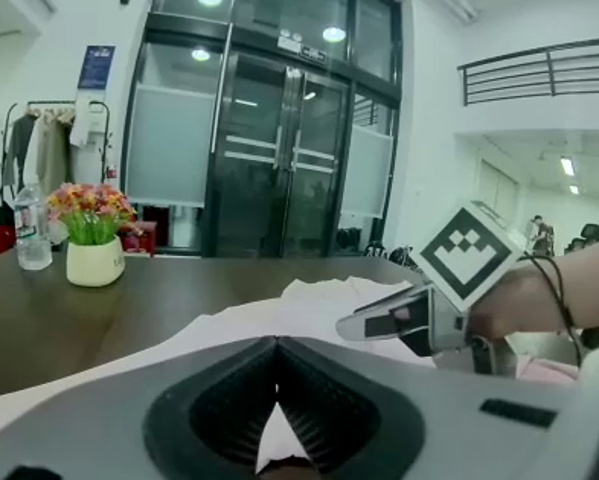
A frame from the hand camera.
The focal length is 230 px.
the spot at pixel x=334, y=151 range from camera	2.82 m
the spot at pixel x=96, y=151 z-depth	1.48 m
more distant of the spot at pixel x=244, y=236 / the spot at pixel x=461, y=150	the spot at pixel x=461, y=150
the spot at pixel x=241, y=73 compared to the spot at pixel x=444, y=186, nearer	the spot at pixel x=241, y=73
the spot at pixel x=477, y=119 depth value	2.95 m
